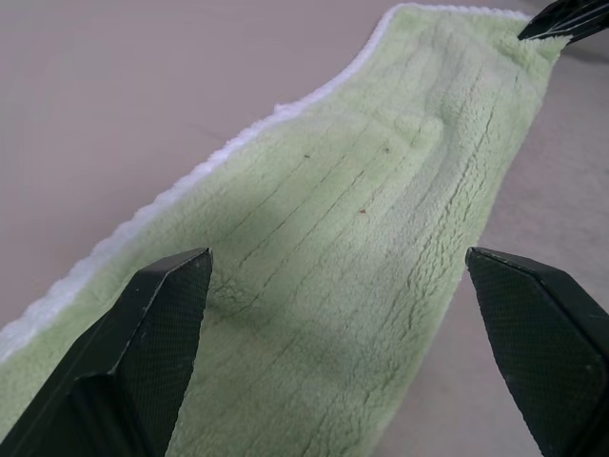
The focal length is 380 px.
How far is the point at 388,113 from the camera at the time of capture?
19.6cm

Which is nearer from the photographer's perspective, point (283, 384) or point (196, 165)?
point (283, 384)

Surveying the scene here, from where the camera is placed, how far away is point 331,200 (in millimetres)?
161

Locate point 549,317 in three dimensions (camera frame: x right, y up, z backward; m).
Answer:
(0.045, -0.016, -0.069)

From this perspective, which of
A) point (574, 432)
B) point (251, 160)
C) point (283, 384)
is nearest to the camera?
point (574, 432)

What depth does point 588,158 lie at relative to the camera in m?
0.211

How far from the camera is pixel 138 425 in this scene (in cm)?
6.2

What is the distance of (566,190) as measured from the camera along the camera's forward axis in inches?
7.79

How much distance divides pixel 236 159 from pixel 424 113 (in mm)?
104

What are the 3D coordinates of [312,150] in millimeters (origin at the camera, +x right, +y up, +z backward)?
(4, 37, -174)

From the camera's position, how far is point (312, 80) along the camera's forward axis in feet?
0.734

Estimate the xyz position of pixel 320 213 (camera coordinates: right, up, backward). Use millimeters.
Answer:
(7, 7, -157)

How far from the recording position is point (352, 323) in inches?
5.25

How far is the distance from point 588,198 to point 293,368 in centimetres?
18.5

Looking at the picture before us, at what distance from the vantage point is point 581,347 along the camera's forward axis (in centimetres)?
6.1

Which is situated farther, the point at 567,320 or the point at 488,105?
the point at 488,105

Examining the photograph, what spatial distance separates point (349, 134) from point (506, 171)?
0.274 feet

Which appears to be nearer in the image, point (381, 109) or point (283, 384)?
point (283, 384)

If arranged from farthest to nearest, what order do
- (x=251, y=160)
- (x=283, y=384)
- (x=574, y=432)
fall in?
(x=251, y=160) → (x=283, y=384) → (x=574, y=432)

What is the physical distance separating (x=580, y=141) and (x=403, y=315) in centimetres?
17.1

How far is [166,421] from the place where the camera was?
0.232 ft

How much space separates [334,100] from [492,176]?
0.294 ft

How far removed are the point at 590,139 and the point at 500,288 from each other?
0.192 metres
